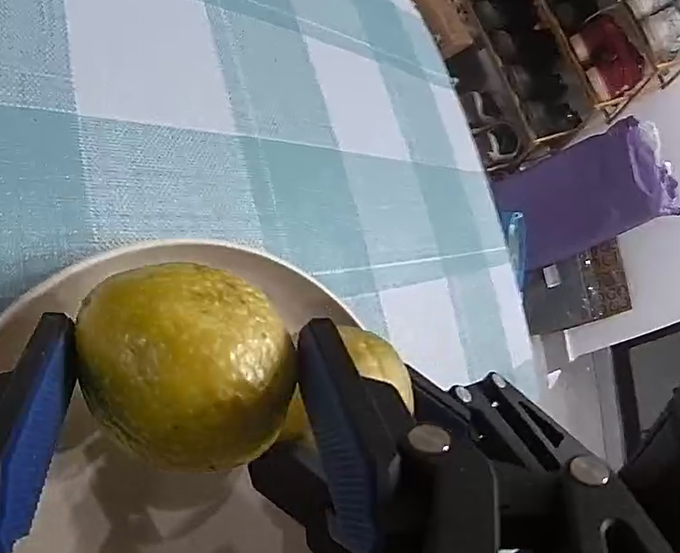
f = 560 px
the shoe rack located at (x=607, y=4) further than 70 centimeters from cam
Yes.
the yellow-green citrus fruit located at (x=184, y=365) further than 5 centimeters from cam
Yes.
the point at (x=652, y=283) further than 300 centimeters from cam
No.
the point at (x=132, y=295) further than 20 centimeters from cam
No.
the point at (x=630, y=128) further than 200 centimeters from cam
No.
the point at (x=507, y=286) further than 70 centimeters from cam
No.
